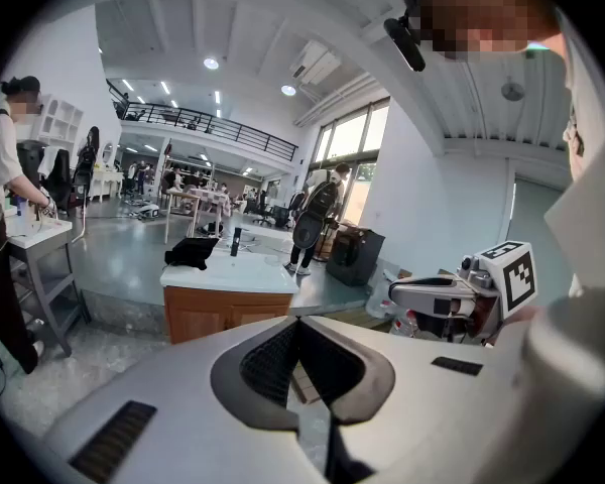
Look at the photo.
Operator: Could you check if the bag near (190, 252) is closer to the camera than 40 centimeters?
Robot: no
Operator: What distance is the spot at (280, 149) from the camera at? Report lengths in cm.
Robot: 624.5
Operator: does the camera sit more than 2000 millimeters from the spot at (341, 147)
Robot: yes
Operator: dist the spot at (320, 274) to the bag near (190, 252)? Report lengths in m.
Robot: 2.002
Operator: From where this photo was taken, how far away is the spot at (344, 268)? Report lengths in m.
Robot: 2.314
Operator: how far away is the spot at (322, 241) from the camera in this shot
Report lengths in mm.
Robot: 3182
